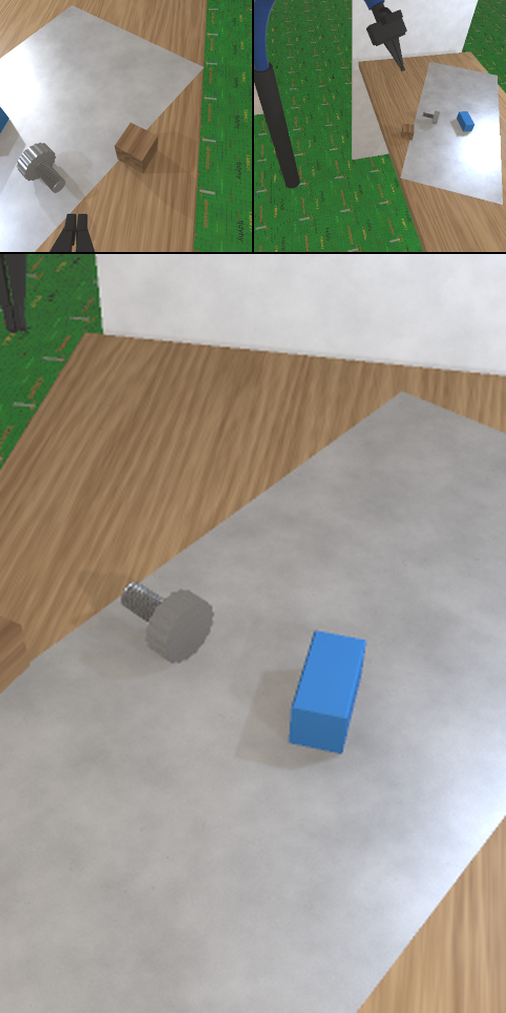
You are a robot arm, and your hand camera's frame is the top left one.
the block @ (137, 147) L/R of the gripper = right
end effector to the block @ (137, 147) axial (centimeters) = 18
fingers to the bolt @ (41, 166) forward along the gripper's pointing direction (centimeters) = 19
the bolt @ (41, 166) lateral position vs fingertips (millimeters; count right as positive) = -58
